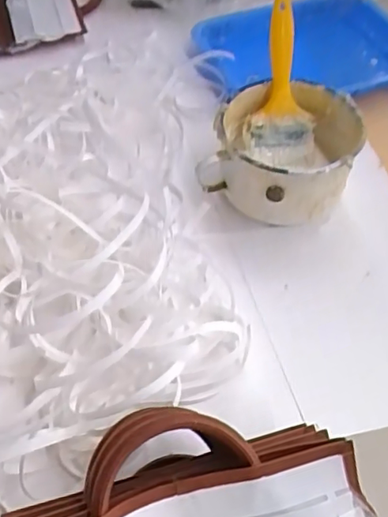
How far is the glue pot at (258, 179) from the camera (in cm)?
57.2
